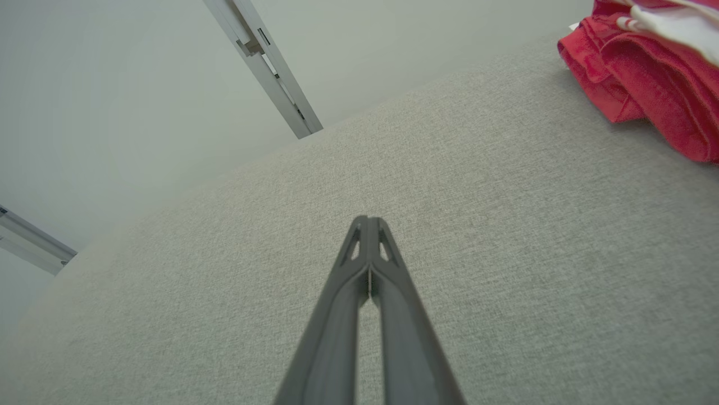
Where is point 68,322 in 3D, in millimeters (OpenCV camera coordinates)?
(-363, 150, 329)

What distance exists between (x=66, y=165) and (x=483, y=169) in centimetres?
106.3

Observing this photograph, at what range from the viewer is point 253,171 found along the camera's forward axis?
403 mm

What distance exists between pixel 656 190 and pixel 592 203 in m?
0.03

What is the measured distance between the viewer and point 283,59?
61.7 cm

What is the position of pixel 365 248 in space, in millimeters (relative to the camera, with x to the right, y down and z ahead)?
(2, 14, 86)

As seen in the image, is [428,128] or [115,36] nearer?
[428,128]

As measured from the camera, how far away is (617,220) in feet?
0.49

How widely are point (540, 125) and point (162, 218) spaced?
0.51 m

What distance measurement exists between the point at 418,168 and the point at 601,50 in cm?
14.7

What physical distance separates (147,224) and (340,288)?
1.643 ft

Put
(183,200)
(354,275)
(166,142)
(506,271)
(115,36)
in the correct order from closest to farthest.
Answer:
(354,275) < (506,271) < (183,200) < (115,36) < (166,142)

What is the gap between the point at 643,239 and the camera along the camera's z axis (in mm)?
139

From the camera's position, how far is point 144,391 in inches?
8.08

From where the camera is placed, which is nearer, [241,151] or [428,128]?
[428,128]

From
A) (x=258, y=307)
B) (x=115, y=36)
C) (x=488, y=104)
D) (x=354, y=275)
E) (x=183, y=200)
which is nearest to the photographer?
(x=354, y=275)

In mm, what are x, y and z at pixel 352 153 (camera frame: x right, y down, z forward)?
(-7, -54, 308)

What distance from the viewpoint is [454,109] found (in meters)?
0.29

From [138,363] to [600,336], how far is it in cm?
32.2

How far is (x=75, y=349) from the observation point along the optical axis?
28.2 centimetres

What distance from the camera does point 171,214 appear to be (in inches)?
16.62

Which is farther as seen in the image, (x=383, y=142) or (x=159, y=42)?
(x=159, y=42)

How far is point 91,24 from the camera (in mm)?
539
